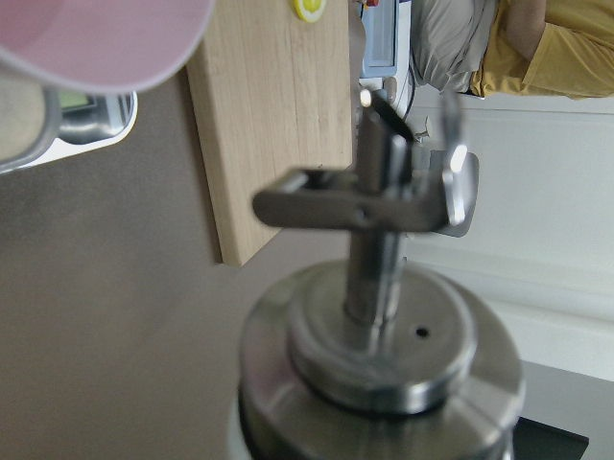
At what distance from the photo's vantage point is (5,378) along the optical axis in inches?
7.66

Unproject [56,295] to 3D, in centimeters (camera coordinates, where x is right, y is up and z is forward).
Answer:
(-12.1, -3.2, 21.2)

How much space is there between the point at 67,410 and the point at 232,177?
0.542 ft

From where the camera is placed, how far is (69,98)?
0.183 meters

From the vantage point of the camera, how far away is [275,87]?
1.101ft

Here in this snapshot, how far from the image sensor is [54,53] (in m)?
0.100

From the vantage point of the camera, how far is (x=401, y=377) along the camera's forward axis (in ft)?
0.459

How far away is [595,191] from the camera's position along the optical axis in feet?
7.189

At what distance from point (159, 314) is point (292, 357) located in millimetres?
150

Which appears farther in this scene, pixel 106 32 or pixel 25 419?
pixel 25 419

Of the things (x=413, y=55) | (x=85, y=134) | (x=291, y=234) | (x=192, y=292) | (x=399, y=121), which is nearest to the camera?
(x=399, y=121)

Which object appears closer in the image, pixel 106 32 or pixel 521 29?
pixel 106 32

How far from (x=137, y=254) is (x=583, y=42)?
50.66 inches

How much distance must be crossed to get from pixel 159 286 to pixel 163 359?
0.052m

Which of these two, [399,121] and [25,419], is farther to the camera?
[25,419]

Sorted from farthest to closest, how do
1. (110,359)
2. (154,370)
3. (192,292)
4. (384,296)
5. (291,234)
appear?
(291,234), (192,292), (154,370), (110,359), (384,296)

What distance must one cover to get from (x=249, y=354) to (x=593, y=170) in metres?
2.462

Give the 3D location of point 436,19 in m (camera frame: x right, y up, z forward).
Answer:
(0.343, 0.561, 1.187)

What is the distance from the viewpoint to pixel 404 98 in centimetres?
114.4

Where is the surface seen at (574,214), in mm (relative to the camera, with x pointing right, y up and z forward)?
(1372, 75, 2285)

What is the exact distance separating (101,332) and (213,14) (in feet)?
0.630

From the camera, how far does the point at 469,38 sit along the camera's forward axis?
1259mm

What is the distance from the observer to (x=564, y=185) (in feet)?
7.369
